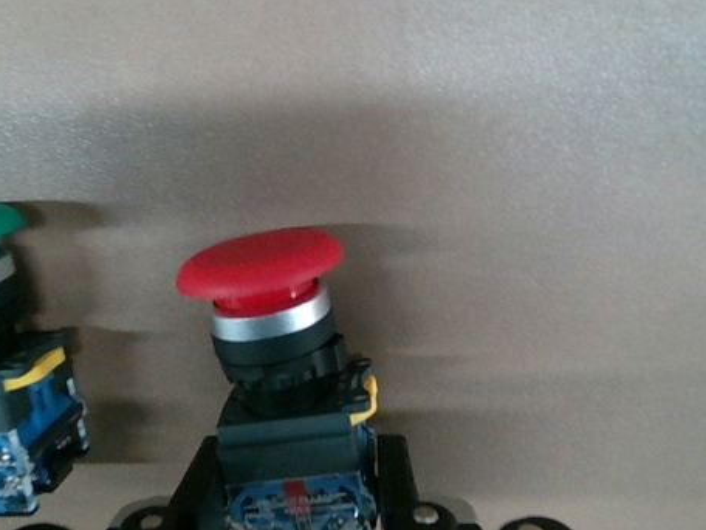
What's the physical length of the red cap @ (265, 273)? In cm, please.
~3.8 cm.

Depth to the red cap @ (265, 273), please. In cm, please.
~13.6 cm.

